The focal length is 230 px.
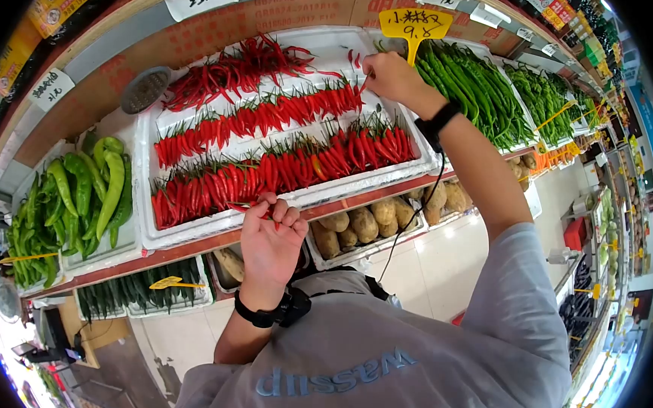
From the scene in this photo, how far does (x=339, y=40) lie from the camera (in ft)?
1.692

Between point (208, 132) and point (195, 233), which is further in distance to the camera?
point (208, 132)

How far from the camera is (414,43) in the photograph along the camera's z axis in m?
0.290

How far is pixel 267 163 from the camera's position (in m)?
0.394

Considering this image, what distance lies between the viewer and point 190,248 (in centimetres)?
39.5

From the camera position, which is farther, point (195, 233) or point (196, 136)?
point (196, 136)

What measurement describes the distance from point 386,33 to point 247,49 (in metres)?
0.332

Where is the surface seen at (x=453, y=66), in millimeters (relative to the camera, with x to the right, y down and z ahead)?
(341, -370, 472)

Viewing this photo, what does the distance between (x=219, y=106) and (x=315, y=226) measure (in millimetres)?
473

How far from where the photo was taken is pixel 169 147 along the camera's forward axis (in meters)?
0.395

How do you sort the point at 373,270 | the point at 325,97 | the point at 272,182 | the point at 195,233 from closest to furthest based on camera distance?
the point at 195,233 → the point at 272,182 → the point at 325,97 → the point at 373,270

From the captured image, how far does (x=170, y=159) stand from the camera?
1.304 feet

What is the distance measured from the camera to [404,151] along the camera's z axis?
1.482 feet

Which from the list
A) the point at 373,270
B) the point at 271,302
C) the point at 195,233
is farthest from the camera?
the point at 373,270

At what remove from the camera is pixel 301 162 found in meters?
0.413

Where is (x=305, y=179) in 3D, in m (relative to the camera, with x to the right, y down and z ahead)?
(-0.037, -0.042, 0.404)

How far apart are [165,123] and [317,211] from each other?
0.416 m

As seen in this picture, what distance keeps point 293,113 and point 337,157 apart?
0.137 meters

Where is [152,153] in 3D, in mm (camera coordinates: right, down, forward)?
(-357, -107, 371)

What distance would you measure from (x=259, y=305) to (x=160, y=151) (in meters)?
0.377

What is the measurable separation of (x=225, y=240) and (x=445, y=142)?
0.421m

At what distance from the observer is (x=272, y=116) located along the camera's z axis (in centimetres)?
44.5
